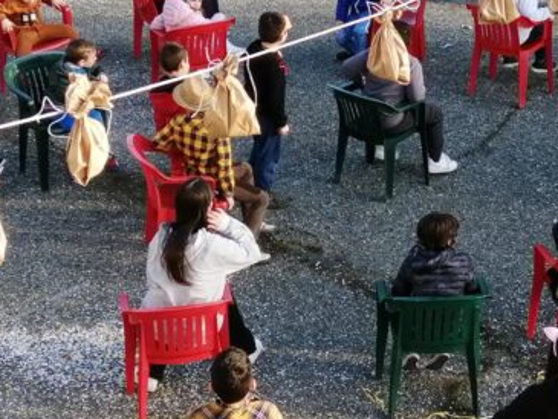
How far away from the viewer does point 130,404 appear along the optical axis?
7.55 meters

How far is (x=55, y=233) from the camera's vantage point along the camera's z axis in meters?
9.12

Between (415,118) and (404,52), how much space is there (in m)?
0.62

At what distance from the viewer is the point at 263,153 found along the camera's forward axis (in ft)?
30.2

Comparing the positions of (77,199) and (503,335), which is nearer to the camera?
(503,335)

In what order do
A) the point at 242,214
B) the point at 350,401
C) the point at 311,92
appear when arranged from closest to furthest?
the point at 350,401 → the point at 242,214 → the point at 311,92

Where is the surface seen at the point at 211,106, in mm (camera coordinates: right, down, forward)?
(-384, -591, 7873)

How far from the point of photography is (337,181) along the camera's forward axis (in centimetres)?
958

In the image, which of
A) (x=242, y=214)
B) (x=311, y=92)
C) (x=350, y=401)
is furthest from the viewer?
(x=311, y=92)

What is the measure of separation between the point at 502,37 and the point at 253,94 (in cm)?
235

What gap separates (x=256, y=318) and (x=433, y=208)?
1.69 metres

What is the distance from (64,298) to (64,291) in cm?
8

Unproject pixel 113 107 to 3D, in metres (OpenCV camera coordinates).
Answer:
(-1.26, -0.78, 10.52)

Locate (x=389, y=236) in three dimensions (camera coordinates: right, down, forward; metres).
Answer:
(0.72, 0.18, 9.00)

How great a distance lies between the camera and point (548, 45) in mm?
10509

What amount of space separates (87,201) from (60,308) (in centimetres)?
127

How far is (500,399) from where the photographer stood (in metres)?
7.50

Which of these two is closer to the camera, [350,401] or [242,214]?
[350,401]

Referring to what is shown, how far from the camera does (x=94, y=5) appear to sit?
12.3 meters

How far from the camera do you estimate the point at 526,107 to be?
414 inches

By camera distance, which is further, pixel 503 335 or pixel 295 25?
pixel 295 25

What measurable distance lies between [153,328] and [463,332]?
1.60 m

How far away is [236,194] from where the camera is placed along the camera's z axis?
868 cm
